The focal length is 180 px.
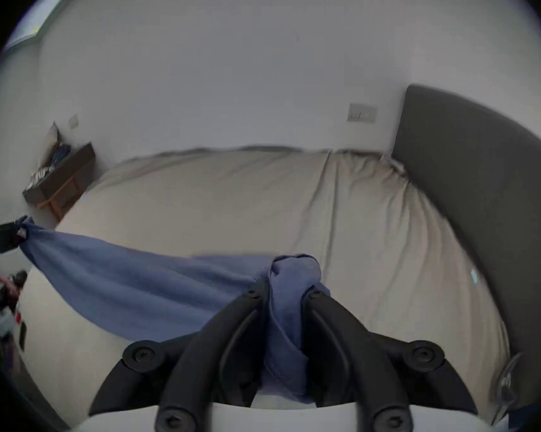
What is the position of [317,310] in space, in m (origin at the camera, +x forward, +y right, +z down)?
(0.076, 0.021, 0.045)

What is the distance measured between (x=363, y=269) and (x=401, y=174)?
69.1 centimetres

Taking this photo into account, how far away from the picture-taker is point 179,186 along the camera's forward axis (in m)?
0.736

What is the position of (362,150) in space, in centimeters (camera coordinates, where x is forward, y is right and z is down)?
(96.5, 55.8, -39.9)

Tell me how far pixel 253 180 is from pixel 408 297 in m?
0.684

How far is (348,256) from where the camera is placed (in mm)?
448

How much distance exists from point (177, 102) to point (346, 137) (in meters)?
1.005

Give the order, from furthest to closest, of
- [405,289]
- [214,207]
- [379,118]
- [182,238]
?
[379,118] > [214,207] > [182,238] > [405,289]

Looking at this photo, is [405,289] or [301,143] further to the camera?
[301,143]

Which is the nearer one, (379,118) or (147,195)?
(147,195)

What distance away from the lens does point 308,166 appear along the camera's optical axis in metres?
0.825

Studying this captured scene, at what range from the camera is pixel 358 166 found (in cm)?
83.4

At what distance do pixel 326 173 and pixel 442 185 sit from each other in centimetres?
54.2

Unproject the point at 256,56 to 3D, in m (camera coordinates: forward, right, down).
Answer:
(0.655, -0.087, -0.779)

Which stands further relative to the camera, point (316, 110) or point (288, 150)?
point (288, 150)

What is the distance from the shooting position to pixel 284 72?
28.05 inches

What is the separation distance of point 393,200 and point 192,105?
1.114 metres

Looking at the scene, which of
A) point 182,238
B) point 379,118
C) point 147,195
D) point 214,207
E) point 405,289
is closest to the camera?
point 405,289

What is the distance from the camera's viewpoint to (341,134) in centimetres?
91.6

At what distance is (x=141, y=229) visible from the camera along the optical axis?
54.1 centimetres

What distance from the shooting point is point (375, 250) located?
1.492ft

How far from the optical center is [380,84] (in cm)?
68.2

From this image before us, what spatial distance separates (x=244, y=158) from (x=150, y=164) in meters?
0.608
